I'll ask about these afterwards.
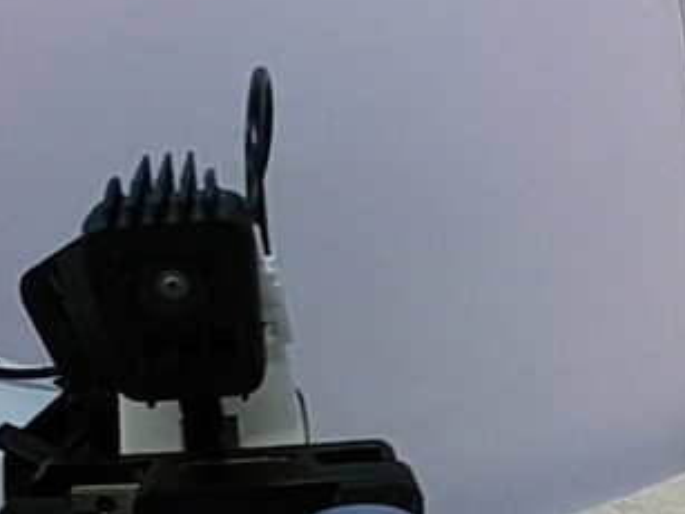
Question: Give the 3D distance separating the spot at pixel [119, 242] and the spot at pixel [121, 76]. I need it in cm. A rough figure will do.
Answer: 49 cm

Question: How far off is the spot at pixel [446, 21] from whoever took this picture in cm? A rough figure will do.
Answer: 62 cm

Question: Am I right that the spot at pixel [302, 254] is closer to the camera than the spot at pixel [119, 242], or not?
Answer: no

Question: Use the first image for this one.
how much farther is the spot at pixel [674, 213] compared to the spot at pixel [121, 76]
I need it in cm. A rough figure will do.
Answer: 10 cm

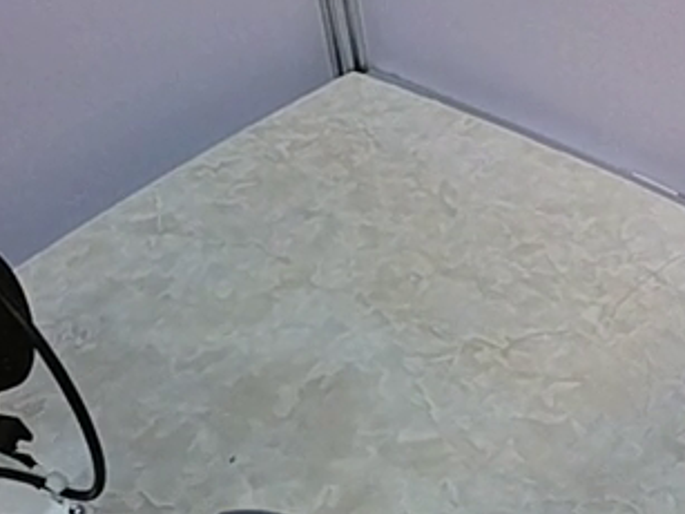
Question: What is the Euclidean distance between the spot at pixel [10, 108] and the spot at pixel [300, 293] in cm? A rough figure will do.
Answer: 33 cm

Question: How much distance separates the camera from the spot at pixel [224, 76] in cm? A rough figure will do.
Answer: 78 cm

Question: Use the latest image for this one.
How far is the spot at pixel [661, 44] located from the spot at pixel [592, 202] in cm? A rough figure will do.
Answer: 14 cm

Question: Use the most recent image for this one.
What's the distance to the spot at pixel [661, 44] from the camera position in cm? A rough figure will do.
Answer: 53 cm

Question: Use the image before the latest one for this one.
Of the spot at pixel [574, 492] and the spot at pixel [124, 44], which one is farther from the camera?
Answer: the spot at pixel [574, 492]

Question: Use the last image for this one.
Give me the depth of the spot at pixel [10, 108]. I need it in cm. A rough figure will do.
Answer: 64 cm

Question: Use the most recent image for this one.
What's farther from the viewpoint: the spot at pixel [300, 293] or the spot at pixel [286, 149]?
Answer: the spot at pixel [286, 149]

